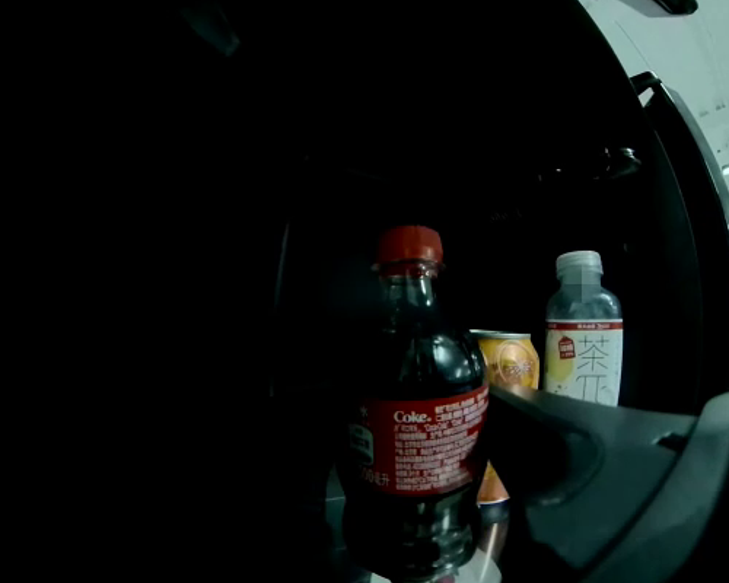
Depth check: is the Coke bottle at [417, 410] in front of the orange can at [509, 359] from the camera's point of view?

yep

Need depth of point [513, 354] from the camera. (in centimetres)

Depth: 10.9 centimetres.

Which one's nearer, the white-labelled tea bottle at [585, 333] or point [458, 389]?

Pretty sure it's point [458, 389].

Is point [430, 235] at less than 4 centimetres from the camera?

nope

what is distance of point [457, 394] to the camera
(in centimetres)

Roughly 6.2 centimetres from the viewpoint.

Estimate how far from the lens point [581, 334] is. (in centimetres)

11.3 centimetres.

